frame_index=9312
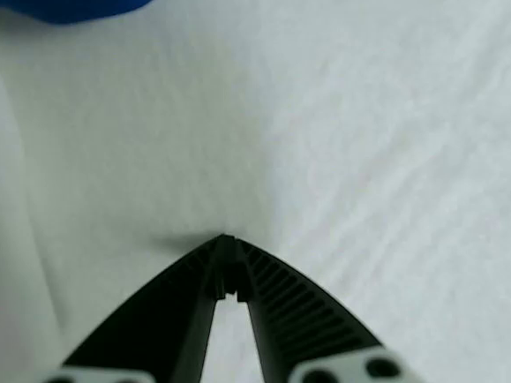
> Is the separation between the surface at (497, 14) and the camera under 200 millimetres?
yes
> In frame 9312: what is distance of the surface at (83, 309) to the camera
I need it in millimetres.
130 millimetres
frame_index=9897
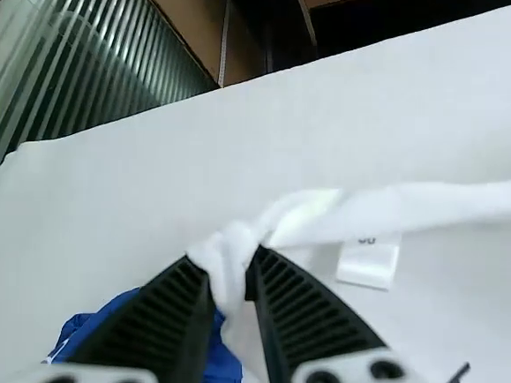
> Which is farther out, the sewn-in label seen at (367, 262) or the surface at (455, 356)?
the sewn-in label seen at (367, 262)
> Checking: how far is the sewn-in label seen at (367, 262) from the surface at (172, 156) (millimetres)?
236 millimetres
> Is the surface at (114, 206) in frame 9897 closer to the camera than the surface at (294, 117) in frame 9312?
no
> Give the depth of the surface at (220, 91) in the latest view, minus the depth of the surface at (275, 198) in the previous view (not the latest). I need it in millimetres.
327 millimetres
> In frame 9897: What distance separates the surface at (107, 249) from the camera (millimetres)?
394 millimetres
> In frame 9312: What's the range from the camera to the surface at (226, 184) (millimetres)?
123 millimetres
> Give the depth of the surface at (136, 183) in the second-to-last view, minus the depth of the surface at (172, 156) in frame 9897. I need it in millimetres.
-303 millimetres
